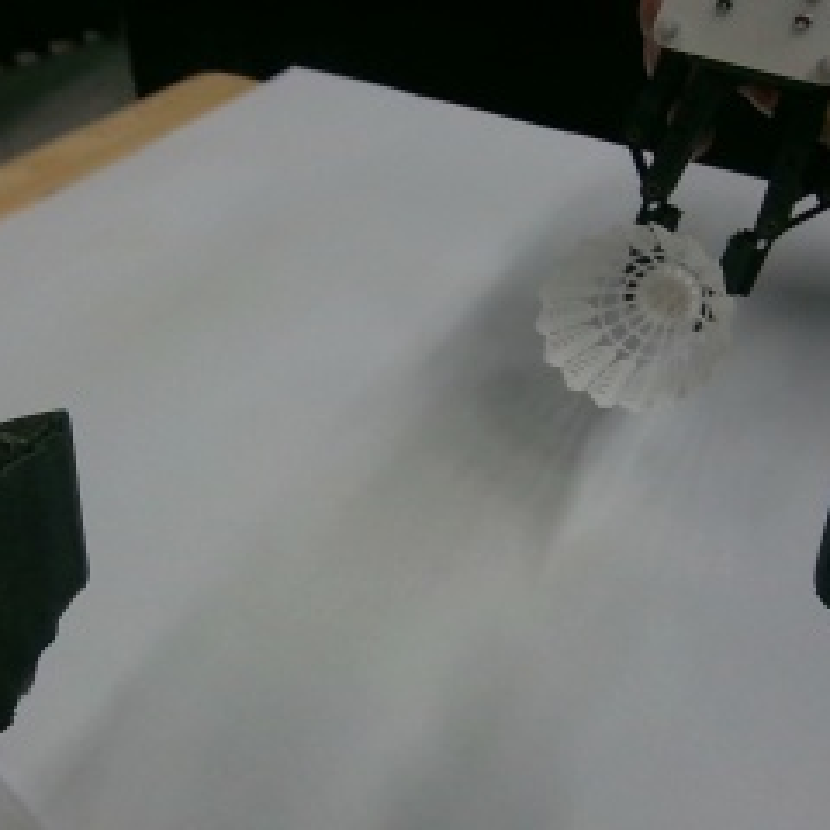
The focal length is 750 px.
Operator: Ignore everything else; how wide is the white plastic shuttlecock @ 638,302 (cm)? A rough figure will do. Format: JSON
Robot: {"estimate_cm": 7}
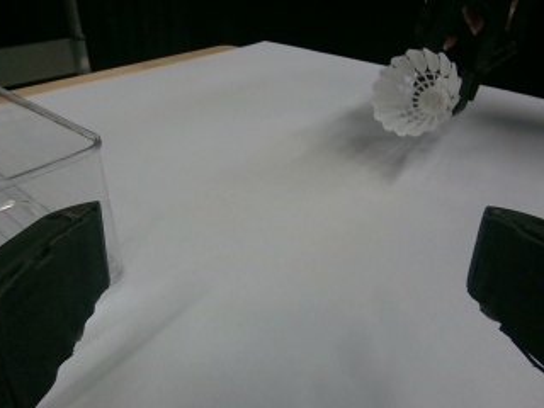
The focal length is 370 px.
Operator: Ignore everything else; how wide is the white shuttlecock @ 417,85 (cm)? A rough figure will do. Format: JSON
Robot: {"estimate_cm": 7}
